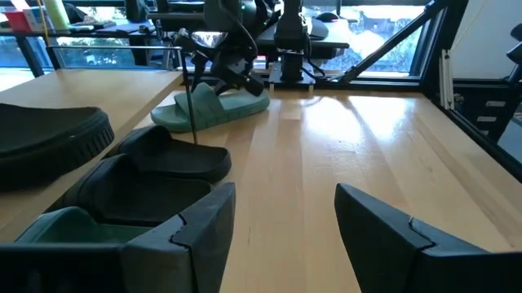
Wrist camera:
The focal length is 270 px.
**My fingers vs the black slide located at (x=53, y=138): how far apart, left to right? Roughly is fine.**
Left: 141 millimetres.

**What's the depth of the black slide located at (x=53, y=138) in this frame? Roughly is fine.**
About 162 millimetres.

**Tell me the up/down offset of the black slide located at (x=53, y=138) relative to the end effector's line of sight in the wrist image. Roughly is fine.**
Up: 6 millimetres.

